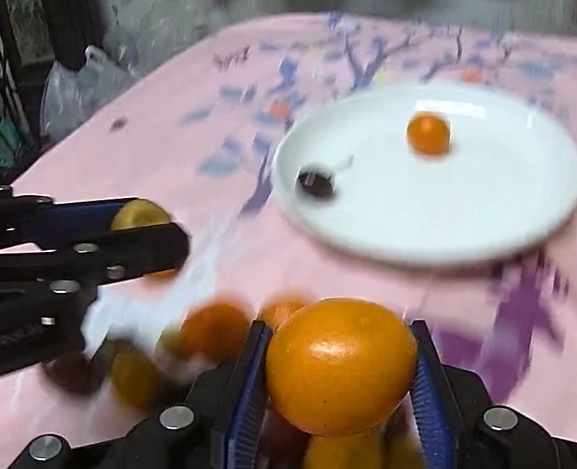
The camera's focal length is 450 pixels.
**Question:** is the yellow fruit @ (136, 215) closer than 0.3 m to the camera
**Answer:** Yes

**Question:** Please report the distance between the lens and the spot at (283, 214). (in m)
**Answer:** The spot at (283, 214) is at a depth of 0.367 m.

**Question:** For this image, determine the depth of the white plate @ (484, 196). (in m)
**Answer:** From the viewpoint of this photo, the white plate @ (484, 196) is 0.335 m away.

